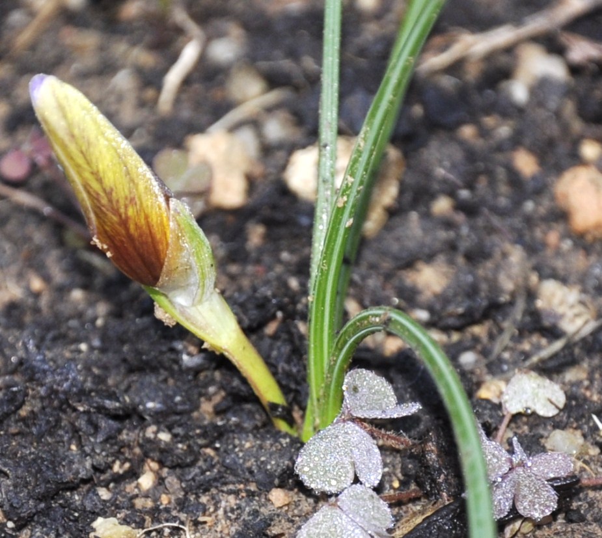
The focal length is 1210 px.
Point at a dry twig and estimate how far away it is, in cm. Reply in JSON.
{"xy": [181, 61], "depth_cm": 16.6}
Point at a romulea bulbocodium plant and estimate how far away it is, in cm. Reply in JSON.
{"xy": [146, 231], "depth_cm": 11.3}
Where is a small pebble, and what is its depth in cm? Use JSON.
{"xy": [565, 441], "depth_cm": 12.9}
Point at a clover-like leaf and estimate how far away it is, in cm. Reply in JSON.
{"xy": [523, 479], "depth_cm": 11.7}
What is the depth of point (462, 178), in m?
0.153
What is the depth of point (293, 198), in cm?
15.0
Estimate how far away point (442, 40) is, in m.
0.168
